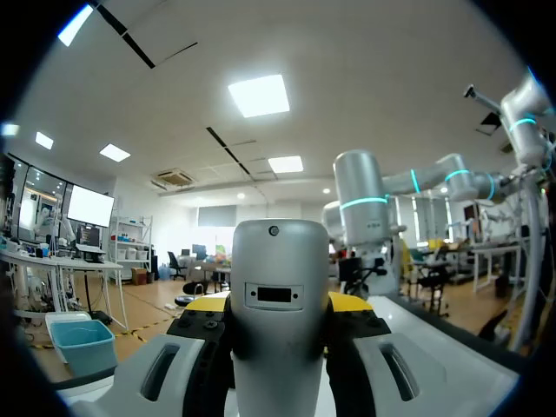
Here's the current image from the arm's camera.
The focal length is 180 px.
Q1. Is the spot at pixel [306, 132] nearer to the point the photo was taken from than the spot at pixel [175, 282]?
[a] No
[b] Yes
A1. b

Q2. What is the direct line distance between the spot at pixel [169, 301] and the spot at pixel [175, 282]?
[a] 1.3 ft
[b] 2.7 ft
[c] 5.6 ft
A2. c

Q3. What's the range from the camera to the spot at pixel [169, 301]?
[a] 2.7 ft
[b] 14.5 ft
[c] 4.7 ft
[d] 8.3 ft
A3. d

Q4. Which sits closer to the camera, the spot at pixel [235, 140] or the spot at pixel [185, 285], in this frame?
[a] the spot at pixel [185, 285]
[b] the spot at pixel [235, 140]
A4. a

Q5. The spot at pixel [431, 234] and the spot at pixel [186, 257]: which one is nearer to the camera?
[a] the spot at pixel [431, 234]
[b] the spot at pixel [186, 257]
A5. a

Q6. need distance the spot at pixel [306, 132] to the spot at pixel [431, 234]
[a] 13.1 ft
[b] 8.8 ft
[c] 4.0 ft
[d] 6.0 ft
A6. a

